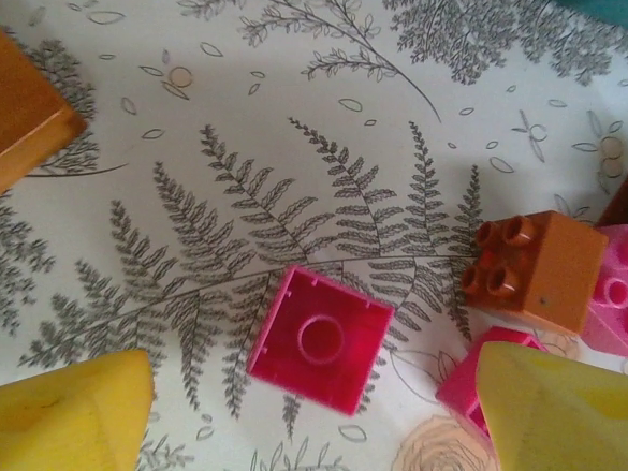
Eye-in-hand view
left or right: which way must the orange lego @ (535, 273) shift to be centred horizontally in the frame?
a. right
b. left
b
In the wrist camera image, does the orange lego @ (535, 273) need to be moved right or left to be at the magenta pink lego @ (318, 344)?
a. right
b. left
b
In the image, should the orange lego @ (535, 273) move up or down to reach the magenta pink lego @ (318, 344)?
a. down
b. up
a
